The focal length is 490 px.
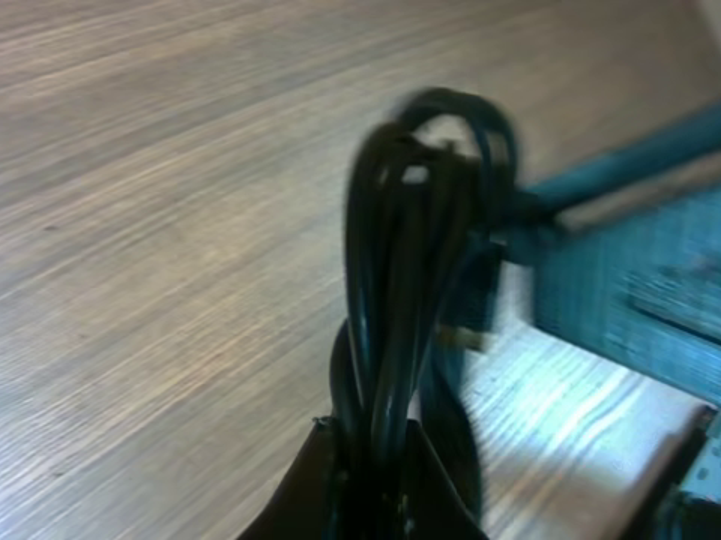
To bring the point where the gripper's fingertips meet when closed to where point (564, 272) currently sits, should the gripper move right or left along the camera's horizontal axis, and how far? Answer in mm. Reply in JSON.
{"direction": "right", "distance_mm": 33}

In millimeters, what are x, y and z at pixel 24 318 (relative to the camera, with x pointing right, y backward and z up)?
(-194, -284, -28)

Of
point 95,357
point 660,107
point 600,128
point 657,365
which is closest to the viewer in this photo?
point 657,365

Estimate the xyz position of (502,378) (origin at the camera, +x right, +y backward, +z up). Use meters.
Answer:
(0.125, -0.424, -0.095)

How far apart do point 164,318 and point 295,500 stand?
28.0cm

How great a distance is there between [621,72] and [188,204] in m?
0.523

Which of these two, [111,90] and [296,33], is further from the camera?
[296,33]

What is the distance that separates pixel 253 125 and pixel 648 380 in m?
0.469

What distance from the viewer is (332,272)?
371 millimetres

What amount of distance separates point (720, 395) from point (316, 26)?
401 mm

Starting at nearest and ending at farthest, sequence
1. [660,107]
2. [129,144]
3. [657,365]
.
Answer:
1. [657,365]
2. [129,144]
3. [660,107]

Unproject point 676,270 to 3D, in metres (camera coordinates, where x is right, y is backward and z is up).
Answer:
(0.049, -0.074, 0.000)

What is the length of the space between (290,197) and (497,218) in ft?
0.878

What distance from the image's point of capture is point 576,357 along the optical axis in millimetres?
467

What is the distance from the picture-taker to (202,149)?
34.3 centimetres

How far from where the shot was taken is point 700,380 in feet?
0.251

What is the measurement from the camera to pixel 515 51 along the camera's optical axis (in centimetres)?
49.5

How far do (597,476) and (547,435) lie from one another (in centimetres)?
7.4

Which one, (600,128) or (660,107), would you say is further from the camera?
(660,107)

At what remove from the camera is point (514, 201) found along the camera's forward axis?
0.380 feet

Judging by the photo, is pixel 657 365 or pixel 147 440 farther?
pixel 147 440

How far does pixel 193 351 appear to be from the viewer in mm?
320

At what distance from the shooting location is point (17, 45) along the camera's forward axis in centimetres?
30.4

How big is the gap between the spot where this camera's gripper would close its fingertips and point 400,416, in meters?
0.014

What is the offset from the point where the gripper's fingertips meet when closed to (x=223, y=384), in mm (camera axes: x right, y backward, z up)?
(-92, -229, -42)

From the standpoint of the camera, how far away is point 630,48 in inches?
22.94

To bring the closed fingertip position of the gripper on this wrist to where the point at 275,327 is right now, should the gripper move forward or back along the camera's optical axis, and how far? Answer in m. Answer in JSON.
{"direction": "forward", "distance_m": 0.250}
